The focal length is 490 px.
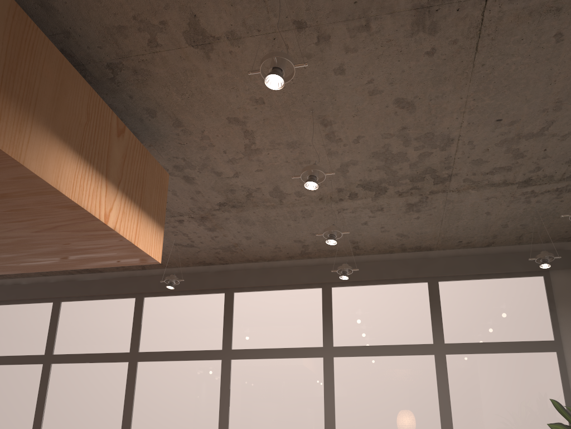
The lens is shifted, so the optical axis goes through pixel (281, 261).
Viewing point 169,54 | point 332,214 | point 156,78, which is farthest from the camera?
point 332,214

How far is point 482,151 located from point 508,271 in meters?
1.82

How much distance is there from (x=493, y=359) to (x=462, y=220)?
128 centimetres

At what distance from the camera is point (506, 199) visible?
3734 mm

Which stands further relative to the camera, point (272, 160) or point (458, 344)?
point (458, 344)

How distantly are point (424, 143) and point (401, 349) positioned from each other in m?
2.18

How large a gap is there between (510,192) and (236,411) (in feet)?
10.1

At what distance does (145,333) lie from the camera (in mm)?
5191

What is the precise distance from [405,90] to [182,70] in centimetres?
115

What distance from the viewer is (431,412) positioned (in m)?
4.34

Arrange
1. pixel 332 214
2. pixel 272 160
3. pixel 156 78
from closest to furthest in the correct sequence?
pixel 156 78, pixel 272 160, pixel 332 214

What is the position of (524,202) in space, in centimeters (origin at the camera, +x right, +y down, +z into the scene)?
(187, -46, 378)

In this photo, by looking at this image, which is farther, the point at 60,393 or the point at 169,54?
the point at 60,393

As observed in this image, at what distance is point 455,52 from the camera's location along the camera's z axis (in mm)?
2305

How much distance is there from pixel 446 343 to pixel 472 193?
151 centimetres

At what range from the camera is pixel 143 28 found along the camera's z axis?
2.18 meters

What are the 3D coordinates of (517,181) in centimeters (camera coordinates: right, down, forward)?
(166, -57, 347)

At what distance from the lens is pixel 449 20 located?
213 cm

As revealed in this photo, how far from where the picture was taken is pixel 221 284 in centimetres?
513

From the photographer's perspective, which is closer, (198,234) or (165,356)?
(198,234)

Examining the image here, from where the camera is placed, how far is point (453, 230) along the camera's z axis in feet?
14.2

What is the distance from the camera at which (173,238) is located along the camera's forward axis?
455 centimetres

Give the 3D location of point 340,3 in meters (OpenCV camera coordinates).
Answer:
(0.24, -1.07, 2.04)
